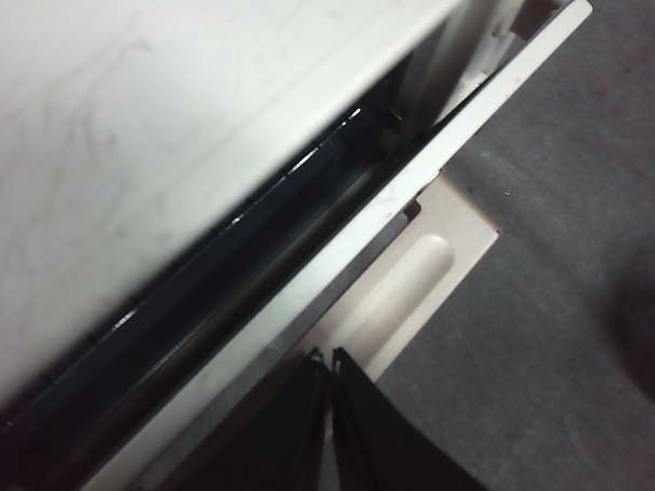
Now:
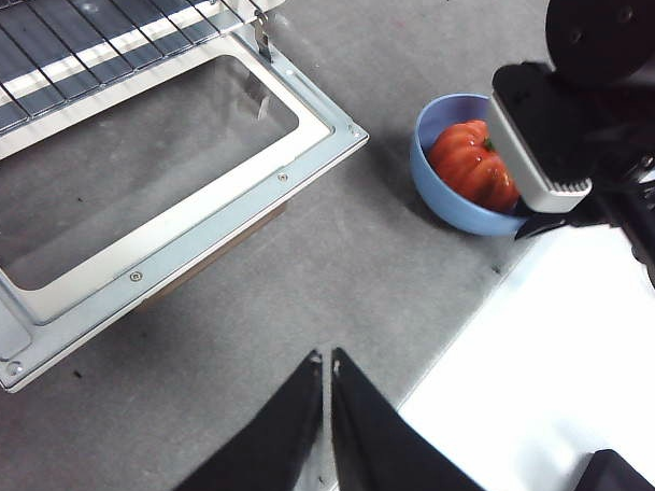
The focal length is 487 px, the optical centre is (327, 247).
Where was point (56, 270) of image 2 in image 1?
out of view
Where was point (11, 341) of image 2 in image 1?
out of view
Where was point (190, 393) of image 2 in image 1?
out of view
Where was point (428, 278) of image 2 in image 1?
out of view
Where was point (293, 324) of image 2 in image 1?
out of view
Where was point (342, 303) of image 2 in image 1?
out of view
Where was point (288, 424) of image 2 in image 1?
on the gripper
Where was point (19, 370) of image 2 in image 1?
out of view
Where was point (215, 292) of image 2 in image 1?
out of view
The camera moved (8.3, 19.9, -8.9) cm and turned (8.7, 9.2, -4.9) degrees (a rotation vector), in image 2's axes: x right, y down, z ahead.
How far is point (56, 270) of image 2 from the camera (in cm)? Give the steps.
Same point in image 1: out of view, so can't triangulate
Estimated depth ≈ 32.2 cm
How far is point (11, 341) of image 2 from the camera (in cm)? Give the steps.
Same point in image 1: out of view, so can't triangulate
Estimated depth ≈ 25.8 cm
